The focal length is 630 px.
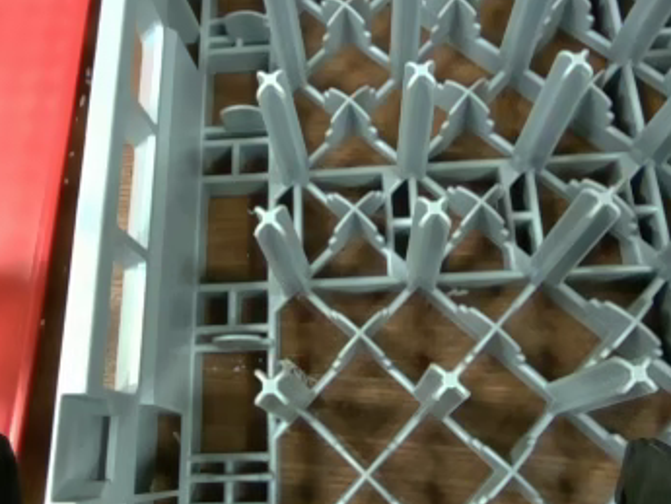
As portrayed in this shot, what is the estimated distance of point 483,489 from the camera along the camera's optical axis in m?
0.256

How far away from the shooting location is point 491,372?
10.69 inches

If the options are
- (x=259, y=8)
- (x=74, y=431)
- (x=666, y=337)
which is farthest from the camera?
(x=259, y=8)

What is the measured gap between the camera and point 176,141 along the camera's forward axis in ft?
0.875

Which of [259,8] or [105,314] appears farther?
[259,8]

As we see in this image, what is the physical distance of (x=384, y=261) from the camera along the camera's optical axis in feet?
0.931

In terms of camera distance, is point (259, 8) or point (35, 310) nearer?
point (35, 310)

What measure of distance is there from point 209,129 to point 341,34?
0.268 feet

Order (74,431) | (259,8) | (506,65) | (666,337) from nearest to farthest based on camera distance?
(74,431) → (666,337) → (506,65) → (259,8)

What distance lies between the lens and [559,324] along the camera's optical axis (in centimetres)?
27.7

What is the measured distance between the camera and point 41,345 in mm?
290

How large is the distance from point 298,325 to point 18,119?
0.192 metres

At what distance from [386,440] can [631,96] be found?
192 mm

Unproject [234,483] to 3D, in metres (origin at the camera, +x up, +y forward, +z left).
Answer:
(-0.093, 0.254, 0.041)

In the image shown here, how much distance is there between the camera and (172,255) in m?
0.256

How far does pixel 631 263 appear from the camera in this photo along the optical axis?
27.4 centimetres

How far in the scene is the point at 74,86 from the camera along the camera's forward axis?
326 millimetres

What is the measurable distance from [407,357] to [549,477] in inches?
2.89

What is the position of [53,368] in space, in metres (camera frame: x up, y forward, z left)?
(-0.054, 0.287, 0.130)

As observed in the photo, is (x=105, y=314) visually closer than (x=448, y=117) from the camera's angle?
Yes

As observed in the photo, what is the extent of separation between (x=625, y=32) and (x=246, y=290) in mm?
209

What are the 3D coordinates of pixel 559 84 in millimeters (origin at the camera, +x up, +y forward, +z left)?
(59, 224, -79)

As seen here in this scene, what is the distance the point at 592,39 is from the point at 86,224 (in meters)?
0.251
